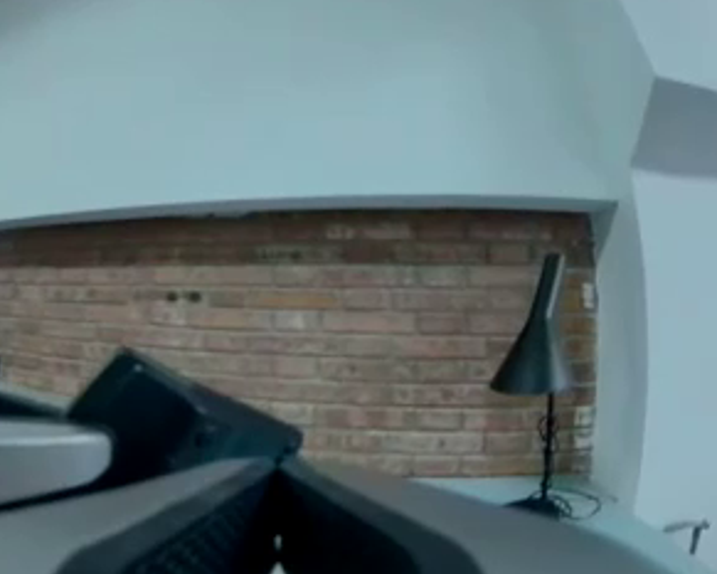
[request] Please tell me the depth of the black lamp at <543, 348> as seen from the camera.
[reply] 0.621 metres
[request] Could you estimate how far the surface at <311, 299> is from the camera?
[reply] 0.915 metres
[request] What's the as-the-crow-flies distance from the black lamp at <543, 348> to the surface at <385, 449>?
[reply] 0.459 metres
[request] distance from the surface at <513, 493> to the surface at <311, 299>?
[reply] 0.658 metres
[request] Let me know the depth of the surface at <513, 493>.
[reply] 0.769 metres
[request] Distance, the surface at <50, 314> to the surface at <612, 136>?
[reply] 1.627 metres
